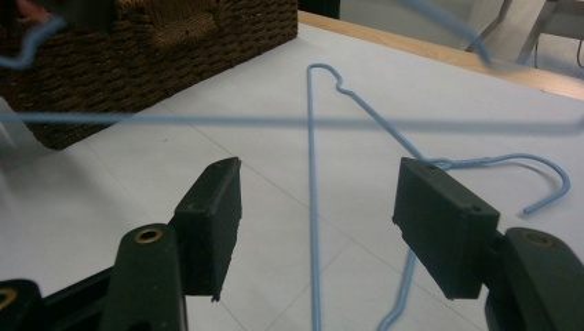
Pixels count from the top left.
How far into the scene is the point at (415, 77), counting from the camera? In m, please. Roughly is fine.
Around 0.37 meters.
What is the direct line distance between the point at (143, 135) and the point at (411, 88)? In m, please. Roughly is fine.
Around 0.31 meters.
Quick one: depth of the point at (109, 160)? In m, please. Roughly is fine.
Around 0.29 meters.
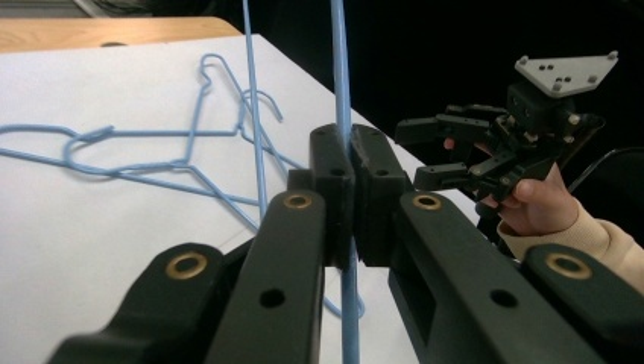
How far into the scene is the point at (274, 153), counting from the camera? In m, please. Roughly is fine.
Around 0.40 meters.
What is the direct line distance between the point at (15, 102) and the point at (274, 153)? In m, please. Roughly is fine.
Around 0.25 meters.
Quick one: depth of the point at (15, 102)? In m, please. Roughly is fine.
Around 0.30 meters.
